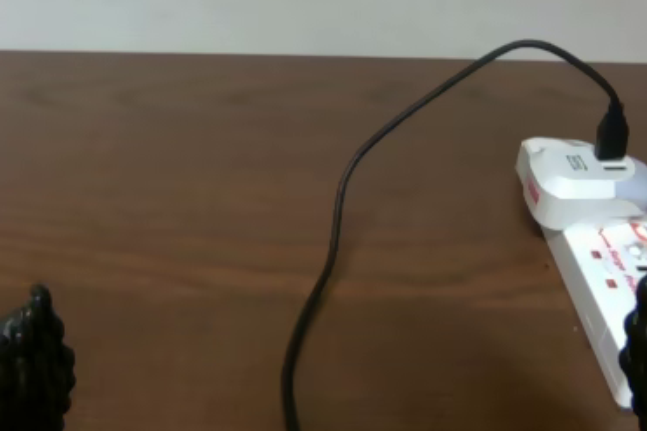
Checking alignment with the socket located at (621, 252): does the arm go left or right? right
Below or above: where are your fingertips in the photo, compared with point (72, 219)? below
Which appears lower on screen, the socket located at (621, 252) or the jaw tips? the jaw tips
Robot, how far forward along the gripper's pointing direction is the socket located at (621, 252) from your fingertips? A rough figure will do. 18 cm
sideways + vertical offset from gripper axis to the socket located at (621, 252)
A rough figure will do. 15 cm right, 11 cm down
